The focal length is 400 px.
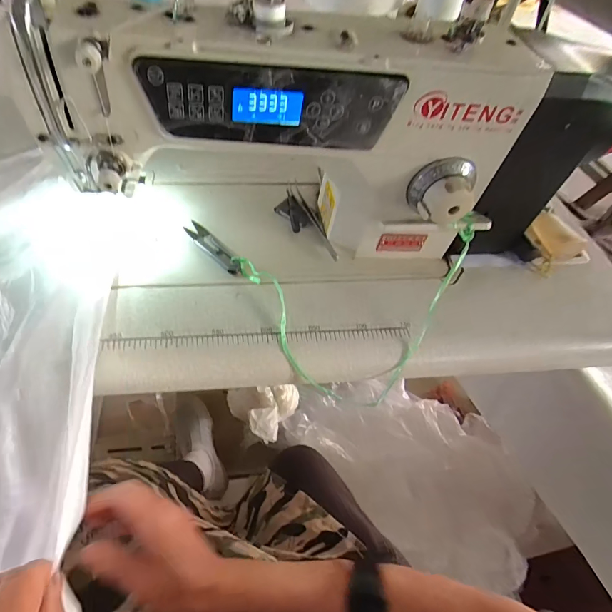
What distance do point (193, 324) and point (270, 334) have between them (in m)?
0.079

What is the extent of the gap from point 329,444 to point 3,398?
0.609 m

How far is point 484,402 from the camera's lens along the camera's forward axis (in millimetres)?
743

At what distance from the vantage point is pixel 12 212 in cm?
40.0

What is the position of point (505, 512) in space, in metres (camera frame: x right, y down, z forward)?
(0.362, 0.384, 0.774)

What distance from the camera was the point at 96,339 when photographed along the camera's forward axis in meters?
0.328

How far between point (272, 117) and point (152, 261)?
20.4 centimetres

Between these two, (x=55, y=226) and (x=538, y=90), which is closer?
(x=538, y=90)

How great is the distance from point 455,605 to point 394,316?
251 mm

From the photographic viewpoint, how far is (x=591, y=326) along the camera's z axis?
0.470 metres

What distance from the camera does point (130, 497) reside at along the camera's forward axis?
30.5cm

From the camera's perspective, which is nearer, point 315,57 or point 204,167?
point 315,57

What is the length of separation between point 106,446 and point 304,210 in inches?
30.42

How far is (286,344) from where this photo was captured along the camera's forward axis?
396 millimetres

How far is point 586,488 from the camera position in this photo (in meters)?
0.594

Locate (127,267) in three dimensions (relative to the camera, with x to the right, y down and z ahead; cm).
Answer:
(-19.8, -4.2, 41.7)

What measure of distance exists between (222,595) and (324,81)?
15.69 inches

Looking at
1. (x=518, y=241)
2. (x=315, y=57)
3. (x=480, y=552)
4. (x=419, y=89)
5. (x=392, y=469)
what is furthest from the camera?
(x=392, y=469)

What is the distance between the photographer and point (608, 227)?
1292mm

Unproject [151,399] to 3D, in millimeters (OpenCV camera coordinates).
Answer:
(-402, 241, 978)

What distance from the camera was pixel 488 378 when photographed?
2.441 feet

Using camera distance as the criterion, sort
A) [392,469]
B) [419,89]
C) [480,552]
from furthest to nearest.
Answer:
1. [392,469]
2. [480,552]
3. [419,89]

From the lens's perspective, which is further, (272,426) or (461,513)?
(461,513)
